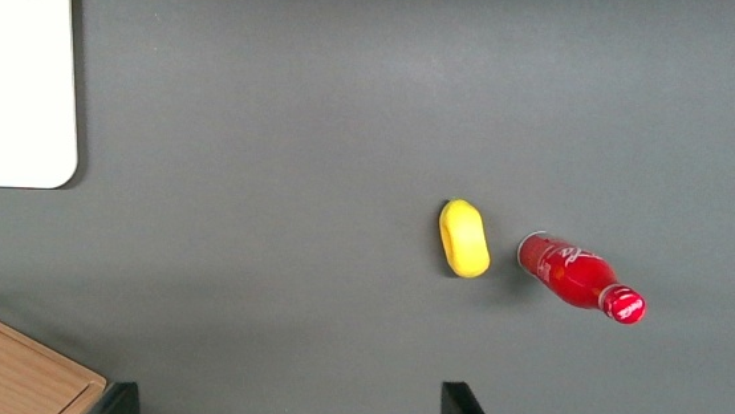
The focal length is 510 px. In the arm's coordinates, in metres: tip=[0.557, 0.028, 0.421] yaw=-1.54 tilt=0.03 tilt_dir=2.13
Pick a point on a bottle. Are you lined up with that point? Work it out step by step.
Bottle: pixel (571, 270)
Where the gripper would land: (318, 210)
Gap right in the picture ≈ 0.234 m
Gap up in the picture ≈ -0.046 m
Picture right, in the arm's axes = (cos(yaw), sin(yaw)) = (cos(-1.54), sin(-1.54)) = (0.031, -1.000)
Picture up, in the arm's axes = (-sin(yaw), cos(yaw)) = (1.000, 0.031)
Move = gap right * picture right + gap up * picture up = 0.234 * (0.031, -1.000) + (-0.046) * (1.000, 0.031) = (-0.039, -0.235) m
Target = tip + move = (0.557, 0.028) + (-0.039, -0.235) = (0.518, -0.207) m
Distance to move = sqrt((-0.039)^2 + (-0.235)^2) = 0.238 m
Lined up (within 0.02 m)? 0.238 >= 0.02, so no
